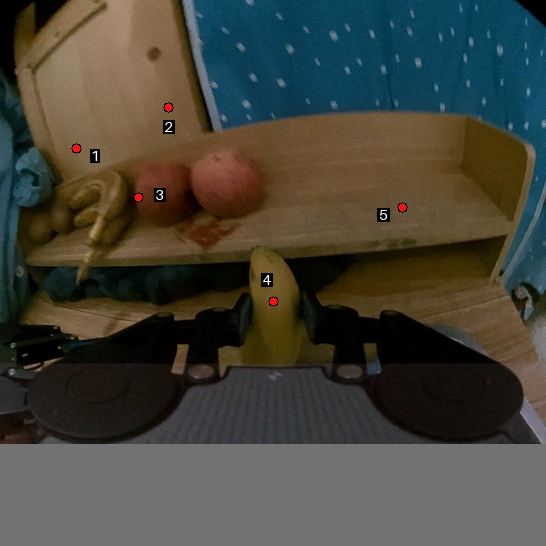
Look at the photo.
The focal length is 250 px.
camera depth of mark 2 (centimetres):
24
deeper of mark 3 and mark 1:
mark 1
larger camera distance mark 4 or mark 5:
mark 5
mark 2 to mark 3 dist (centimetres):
11
